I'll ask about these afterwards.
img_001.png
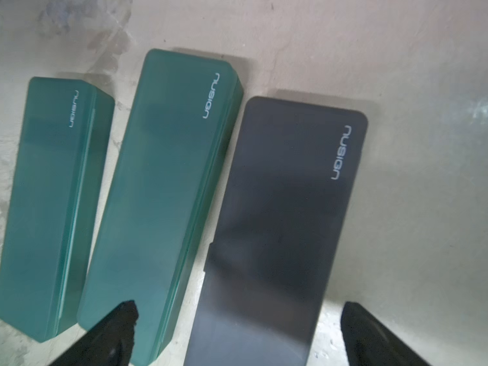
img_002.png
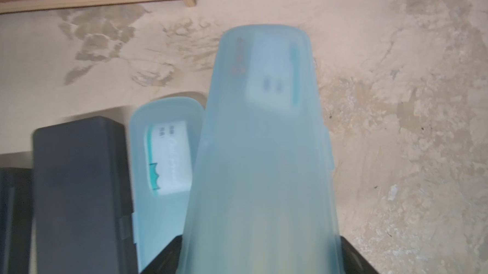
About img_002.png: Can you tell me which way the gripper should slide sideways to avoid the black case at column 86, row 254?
right
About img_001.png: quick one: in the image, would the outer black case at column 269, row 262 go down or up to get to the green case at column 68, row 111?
up
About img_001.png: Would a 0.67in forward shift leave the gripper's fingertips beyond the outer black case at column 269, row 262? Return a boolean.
false
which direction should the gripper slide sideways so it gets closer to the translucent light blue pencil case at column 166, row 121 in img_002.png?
left
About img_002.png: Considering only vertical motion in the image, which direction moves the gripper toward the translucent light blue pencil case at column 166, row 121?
up
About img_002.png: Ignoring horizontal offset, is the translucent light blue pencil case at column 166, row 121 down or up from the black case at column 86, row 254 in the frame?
up
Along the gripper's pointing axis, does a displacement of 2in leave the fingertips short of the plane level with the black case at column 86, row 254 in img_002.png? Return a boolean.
false
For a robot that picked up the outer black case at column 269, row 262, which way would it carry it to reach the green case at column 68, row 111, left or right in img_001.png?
left
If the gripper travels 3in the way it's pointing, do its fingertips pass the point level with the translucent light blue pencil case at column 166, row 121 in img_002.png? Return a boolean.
false
